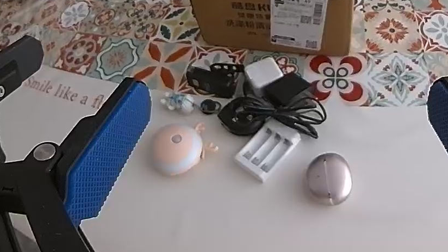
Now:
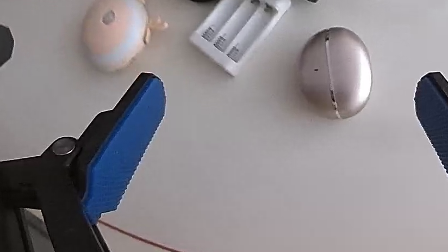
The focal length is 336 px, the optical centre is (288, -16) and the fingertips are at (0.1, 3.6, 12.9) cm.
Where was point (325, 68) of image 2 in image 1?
[323, 175]
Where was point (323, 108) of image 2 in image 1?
[322, 199]
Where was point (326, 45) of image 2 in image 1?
[324, 163]
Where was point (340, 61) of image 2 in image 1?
[332, 172]
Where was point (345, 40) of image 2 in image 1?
[336, 160]
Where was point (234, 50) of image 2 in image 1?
[264, 166]
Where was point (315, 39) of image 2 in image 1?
[317, 160]
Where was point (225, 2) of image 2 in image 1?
[257, 136]
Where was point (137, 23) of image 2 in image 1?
[196, 145]
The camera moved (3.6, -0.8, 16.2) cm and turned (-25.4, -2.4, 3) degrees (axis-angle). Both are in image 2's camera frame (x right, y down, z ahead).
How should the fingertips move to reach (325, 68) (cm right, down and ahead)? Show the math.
Same point in image 1: (323, 175)
Lens distortion: too large to triangulate
Depth ~ 21.3 cm
Right of the camera = (x - centre x) * depth / focal length = (325 - 288) * 21.3 / 336 = 2.3 cm
Down from the camera = (y - centre y) * depth / focal length = (68 - (-16)) * 21.3 / 336 = 5.3 cm
From the fingertips = (right, down, depth) - fingertips = (2.3, 5.3, 21.3) - (0.1, 3.6, 12.9) = (2.2, 1.7, 8.4) cm
Is that point where the fingertips would close? no
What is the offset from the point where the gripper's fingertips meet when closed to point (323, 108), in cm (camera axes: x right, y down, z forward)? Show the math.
Same point in image 1: (322, 199)
Lens distortion: too large to triangulate
Depth ~ 20.9 cm
Right of the camera ~ 2.3 cm
Down from the camera ~ 8.1 cm
From the fingertips = (right, down, depth) - fingertips = (2.3, 8.1, 20.9) - (0.1, 3.6, 12.9) = (2.2, 4.5, 8.0) cm
Is that point where the fingertips would close? no
